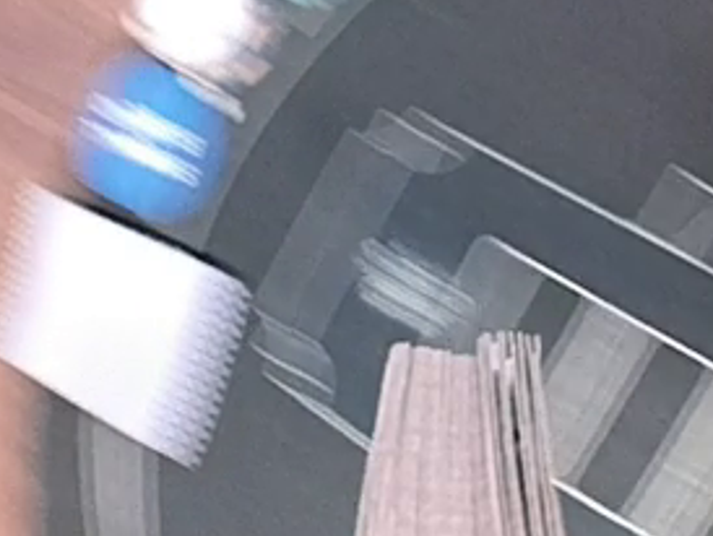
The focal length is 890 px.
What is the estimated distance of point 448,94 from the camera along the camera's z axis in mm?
247

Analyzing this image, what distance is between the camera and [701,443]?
202mm

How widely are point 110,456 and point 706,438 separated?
0.626ft

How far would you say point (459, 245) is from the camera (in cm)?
24.0

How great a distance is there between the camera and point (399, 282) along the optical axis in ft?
0.809

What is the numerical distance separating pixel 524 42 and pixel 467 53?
0.68 inches

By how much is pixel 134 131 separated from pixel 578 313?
0.540ft

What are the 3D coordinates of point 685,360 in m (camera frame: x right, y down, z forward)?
(0.081, 0.024, 0.207)

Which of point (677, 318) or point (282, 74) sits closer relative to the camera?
point (677, 318)

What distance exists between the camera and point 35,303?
31.5cm

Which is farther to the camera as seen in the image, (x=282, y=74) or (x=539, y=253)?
(x=282, y=74)

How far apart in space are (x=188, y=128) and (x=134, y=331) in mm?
69

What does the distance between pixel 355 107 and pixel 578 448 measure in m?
0.118

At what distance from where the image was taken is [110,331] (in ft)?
0.956

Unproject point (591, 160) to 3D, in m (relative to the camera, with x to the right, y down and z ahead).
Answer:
(0.062, -0.028, 0.225)

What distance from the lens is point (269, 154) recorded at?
0.273 meters

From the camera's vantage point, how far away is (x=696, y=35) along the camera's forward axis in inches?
8.47

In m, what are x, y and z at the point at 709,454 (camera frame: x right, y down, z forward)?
(0.085, 0.047, 0.201)

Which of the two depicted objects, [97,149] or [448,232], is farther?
[97,149]

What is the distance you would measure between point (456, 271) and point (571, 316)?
0.034m

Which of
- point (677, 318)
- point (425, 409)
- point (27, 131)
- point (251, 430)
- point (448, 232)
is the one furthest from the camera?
point (27, 131)

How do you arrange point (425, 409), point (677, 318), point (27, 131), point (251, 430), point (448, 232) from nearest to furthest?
point (425, 409) < point (677, 318) < point (448, 232) < point (251, 430) < point (27, 131)

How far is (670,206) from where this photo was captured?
0.700ft
